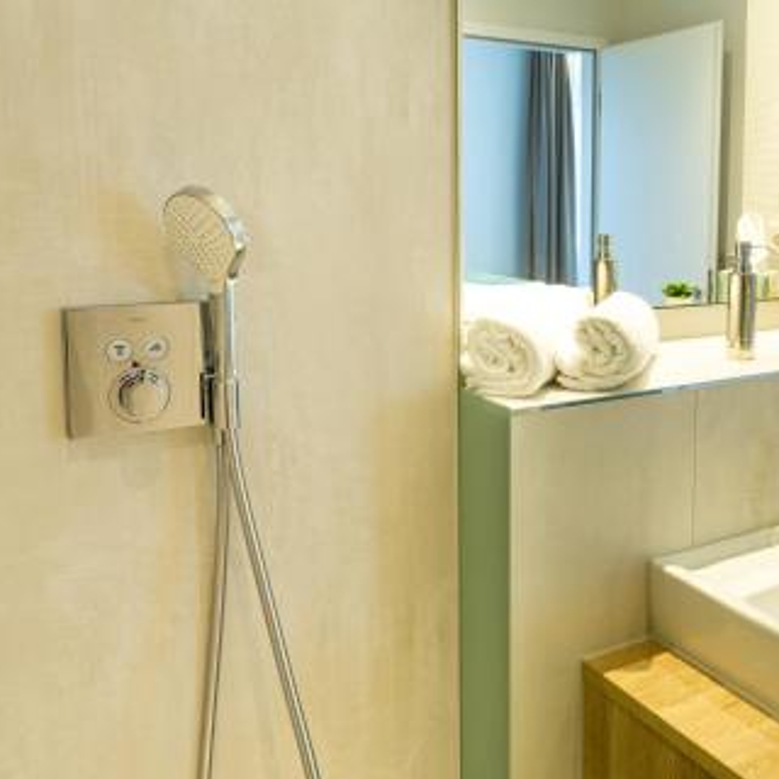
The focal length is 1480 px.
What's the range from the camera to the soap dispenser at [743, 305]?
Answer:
2.09 m.
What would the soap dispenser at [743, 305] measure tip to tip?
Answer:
0.17 m.
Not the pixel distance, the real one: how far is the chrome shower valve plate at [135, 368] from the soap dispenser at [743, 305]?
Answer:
0.88 m.
